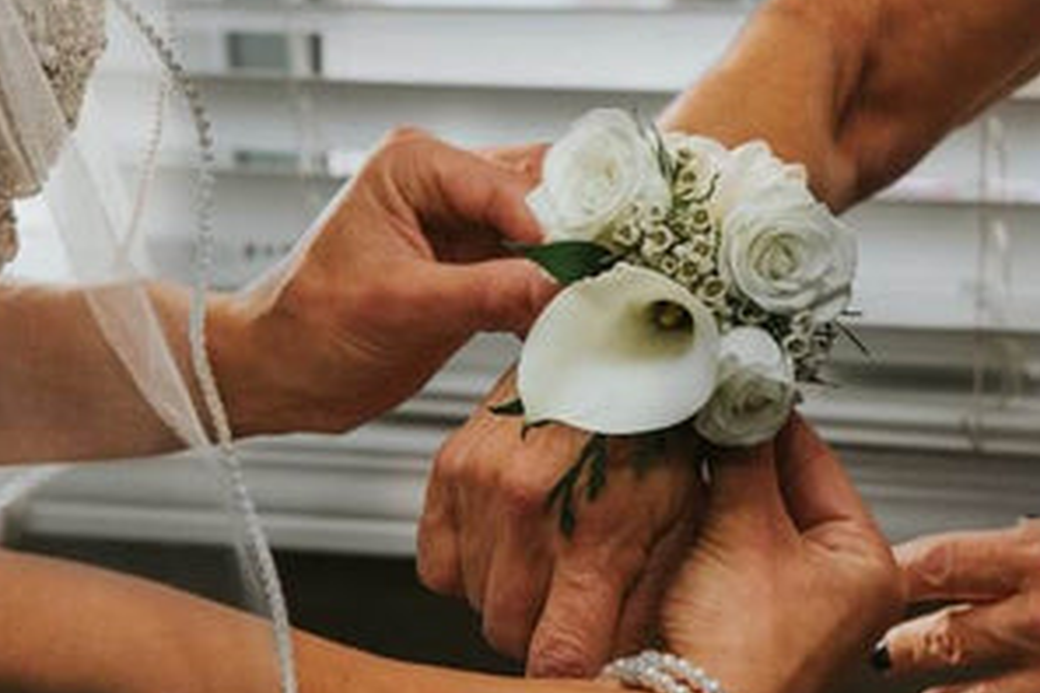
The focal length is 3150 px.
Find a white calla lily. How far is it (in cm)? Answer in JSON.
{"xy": [621, 355], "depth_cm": 92.3}
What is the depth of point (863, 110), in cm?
111.1
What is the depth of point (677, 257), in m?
0.927
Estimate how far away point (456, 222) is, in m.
1.004
